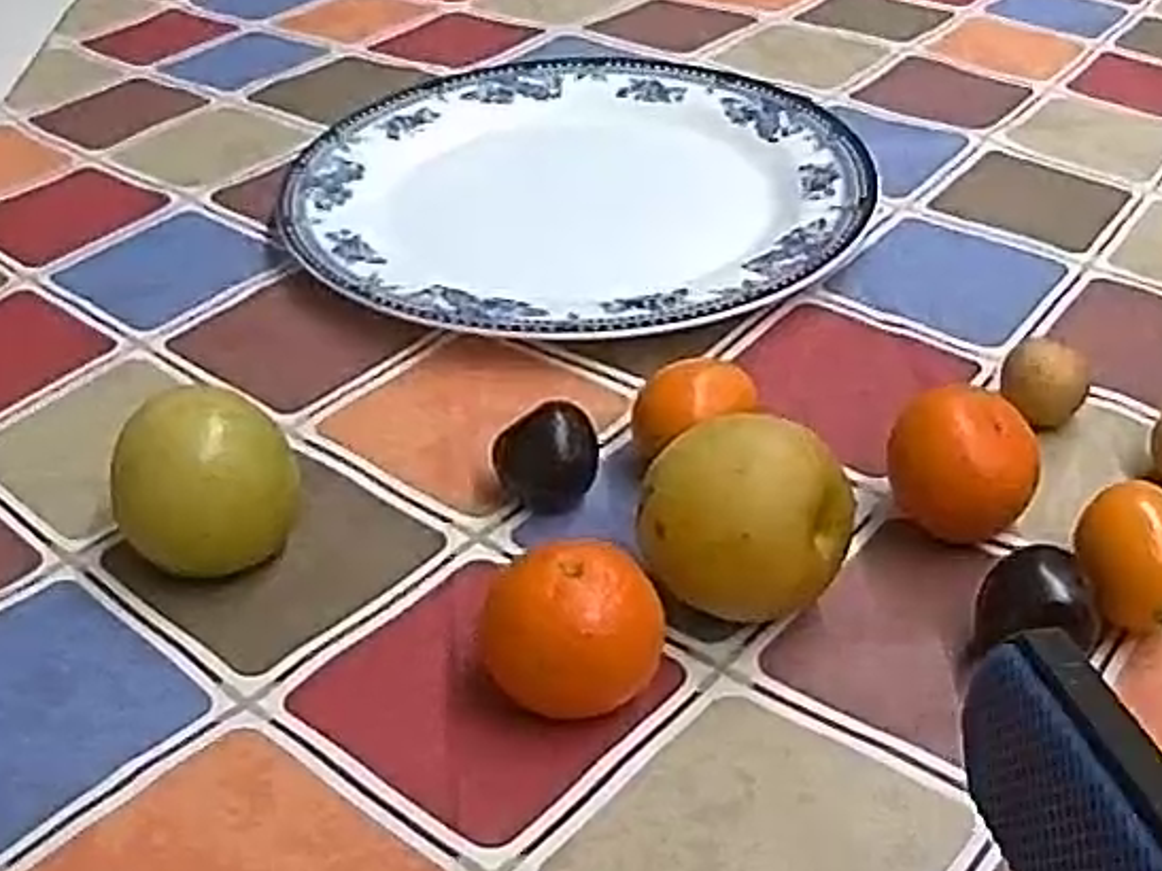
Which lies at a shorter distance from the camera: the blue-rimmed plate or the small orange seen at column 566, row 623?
The small orange, it seems.
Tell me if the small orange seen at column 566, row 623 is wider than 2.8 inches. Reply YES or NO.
NO
